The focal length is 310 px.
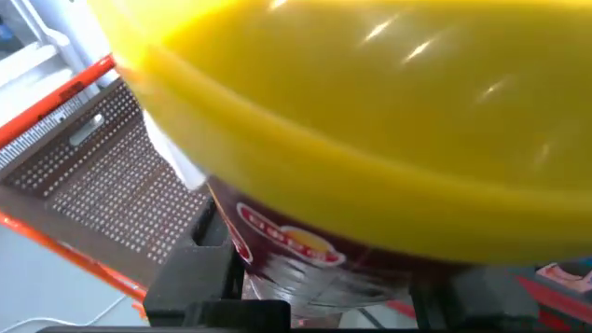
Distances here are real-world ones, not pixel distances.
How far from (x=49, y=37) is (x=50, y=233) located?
120.8 centimetres

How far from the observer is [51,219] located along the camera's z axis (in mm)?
478

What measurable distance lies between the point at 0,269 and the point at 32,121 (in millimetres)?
1078

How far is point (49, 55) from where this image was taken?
1267mm

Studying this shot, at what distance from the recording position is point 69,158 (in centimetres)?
54.2

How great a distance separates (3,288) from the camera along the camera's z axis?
1.121m

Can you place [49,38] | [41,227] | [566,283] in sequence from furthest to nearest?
[49,38], [566,283], [41,227]

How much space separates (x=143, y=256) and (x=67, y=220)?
0.150 m

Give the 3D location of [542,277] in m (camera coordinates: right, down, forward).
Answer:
(0.574, 0.259, 0.695)

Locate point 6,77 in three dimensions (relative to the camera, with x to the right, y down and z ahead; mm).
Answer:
(-1155, -352, 1196)

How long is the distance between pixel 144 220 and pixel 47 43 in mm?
1267

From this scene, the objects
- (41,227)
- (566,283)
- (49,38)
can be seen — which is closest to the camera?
(41,227)

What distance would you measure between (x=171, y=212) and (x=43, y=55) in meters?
1.261

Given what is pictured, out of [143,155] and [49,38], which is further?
[49,38]

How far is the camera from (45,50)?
1270 mm

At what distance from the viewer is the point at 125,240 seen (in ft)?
1.554

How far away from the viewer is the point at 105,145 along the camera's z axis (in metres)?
0.572

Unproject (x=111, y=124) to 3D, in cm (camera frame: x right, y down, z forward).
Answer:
(-36.3, -8.3, 59.3)

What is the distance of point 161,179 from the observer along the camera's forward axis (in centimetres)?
54.1

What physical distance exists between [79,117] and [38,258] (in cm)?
101.6

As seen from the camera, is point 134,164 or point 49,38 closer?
point 134,164

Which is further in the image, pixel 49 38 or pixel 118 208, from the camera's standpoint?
pixel 49 38

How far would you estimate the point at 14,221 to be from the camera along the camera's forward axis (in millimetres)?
455
